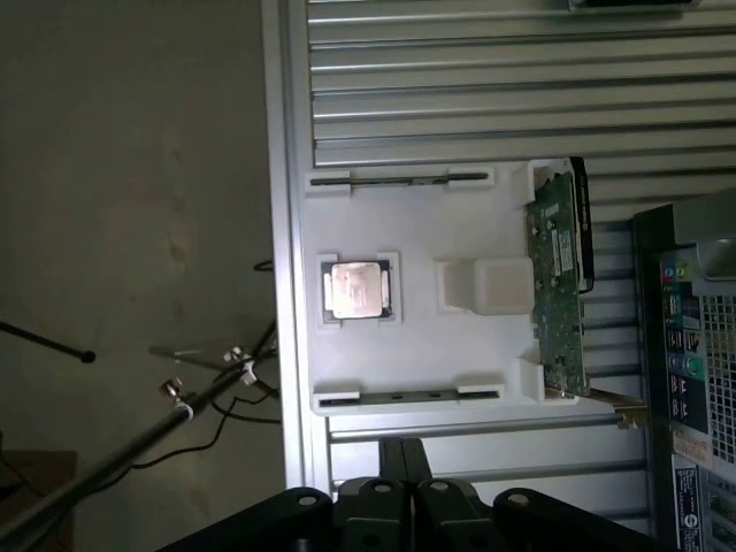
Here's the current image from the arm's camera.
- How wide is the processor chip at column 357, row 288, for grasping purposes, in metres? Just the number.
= 0.051
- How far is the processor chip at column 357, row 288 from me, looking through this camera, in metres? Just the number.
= 0.348
